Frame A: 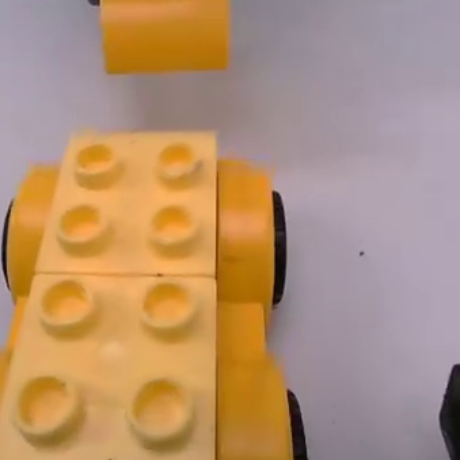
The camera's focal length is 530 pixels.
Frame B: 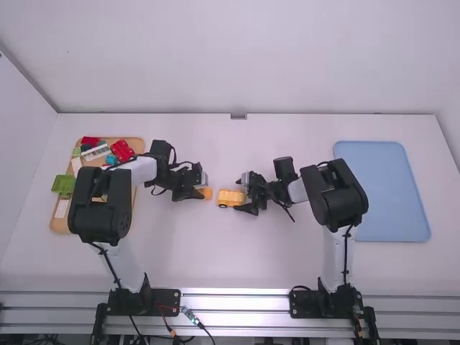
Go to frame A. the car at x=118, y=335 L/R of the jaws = left
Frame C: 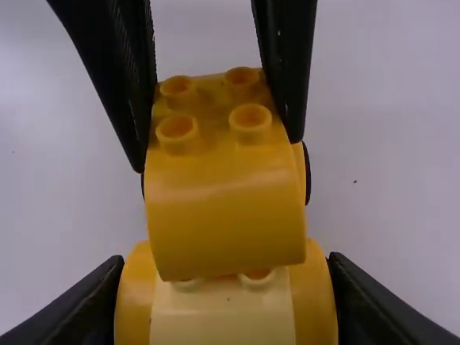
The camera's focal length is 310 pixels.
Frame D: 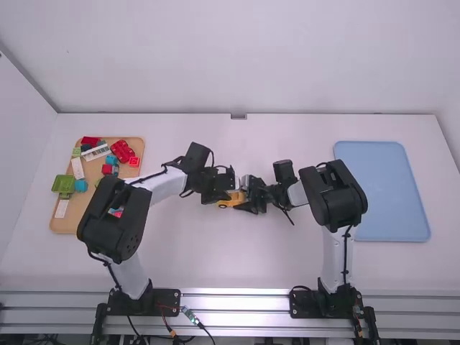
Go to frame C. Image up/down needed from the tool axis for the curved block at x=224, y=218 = up
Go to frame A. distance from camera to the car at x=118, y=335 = 8 cm
